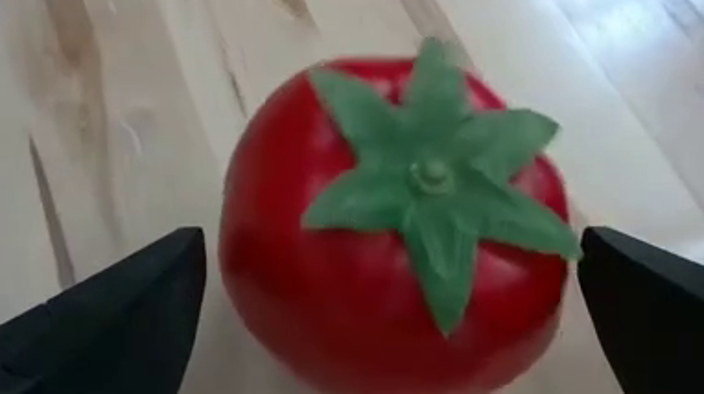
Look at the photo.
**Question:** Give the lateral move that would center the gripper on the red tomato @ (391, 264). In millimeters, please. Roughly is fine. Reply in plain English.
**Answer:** Lining my fingers up with the red tomato @ (391, 264) takes a sideways move of 4 millimeters left.

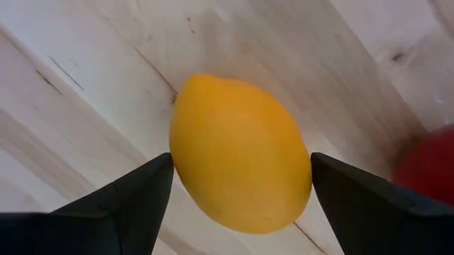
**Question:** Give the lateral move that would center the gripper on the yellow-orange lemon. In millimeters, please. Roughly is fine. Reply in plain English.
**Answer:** Lining my fingers up with the yellow-orange lemon takes a sideways move of 5 millimeters left.

